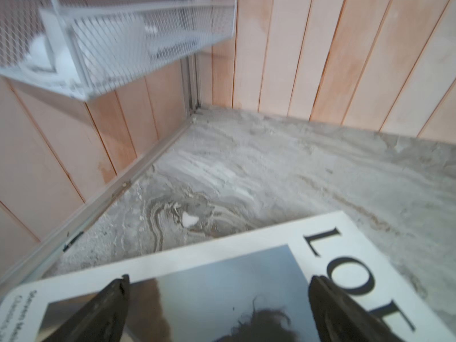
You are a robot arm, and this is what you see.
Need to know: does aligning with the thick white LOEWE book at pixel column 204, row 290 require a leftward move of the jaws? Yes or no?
yes
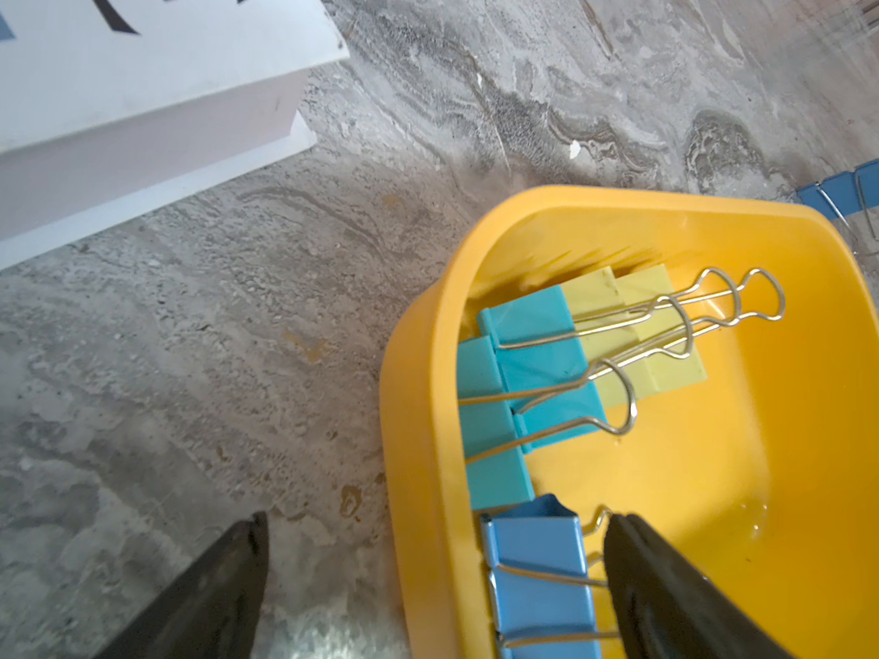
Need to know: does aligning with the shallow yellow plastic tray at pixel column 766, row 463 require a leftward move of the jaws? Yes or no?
no
